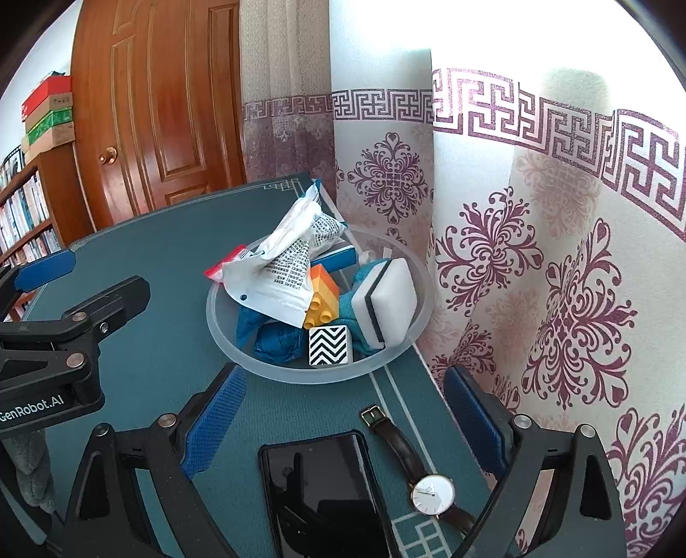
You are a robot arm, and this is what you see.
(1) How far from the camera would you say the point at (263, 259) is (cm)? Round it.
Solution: 18cm
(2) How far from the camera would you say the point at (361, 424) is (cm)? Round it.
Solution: 18cm
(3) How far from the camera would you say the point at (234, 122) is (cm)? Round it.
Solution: 76cm
